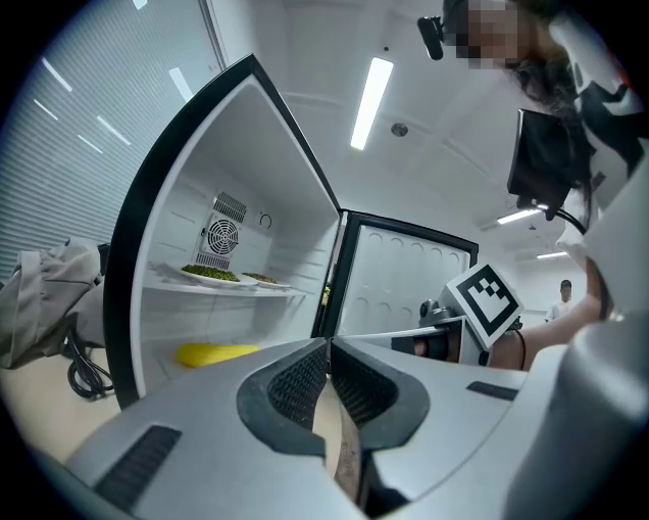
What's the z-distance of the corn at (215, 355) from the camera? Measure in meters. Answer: 0.214 meters
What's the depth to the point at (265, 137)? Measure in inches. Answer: 7.4 inches
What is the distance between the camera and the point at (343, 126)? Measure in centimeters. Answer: 215.6 centimeters
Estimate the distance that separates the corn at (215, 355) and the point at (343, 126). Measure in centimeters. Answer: 319.1 centimeters
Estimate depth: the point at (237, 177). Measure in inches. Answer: 11.9 inches
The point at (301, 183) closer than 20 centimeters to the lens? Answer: No
